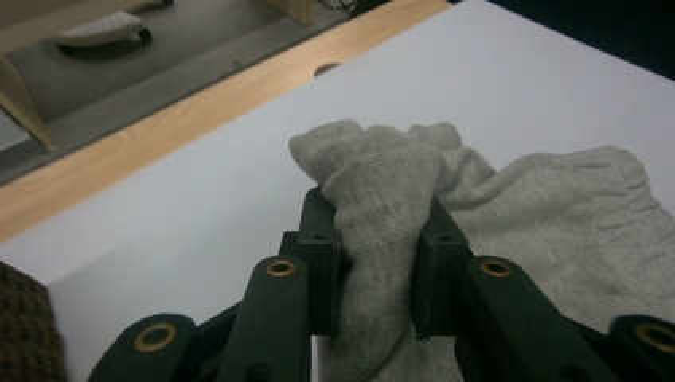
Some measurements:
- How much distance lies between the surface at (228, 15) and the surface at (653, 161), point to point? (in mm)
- approximately 1837 mm
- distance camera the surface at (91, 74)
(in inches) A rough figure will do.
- approximately 58 in
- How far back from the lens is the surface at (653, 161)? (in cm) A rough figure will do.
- approximately 31 cm
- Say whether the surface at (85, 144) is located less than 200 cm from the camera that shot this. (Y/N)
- Y
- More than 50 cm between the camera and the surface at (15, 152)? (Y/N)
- Y
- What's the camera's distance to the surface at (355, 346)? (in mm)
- approximately 83 mm
